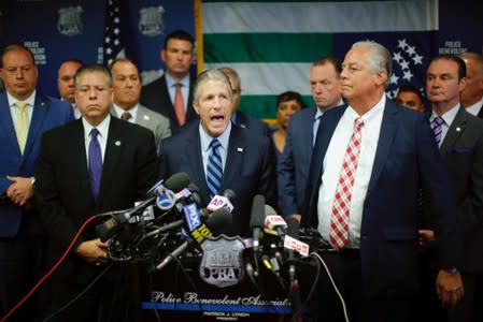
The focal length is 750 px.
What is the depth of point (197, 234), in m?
3.129
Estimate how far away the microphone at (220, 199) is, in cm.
339.1
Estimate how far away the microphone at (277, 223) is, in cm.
316.0
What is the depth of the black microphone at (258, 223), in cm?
303.7
